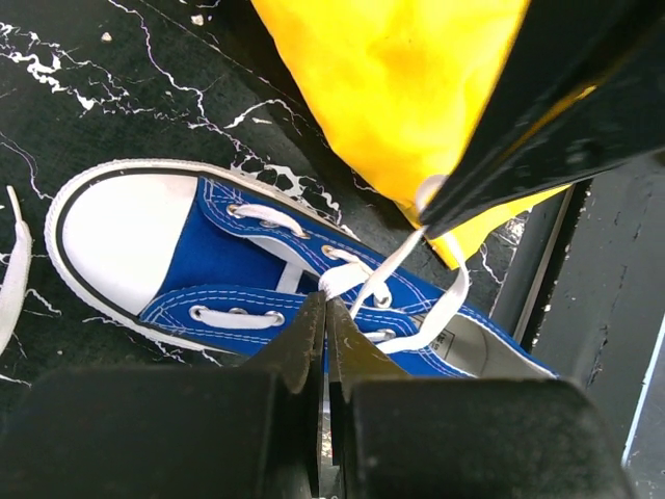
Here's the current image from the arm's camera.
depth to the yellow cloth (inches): 9.4
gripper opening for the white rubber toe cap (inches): 1.8
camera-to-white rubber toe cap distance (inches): 6.8
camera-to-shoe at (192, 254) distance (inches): 7.1
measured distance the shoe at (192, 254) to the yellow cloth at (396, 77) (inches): 6.1
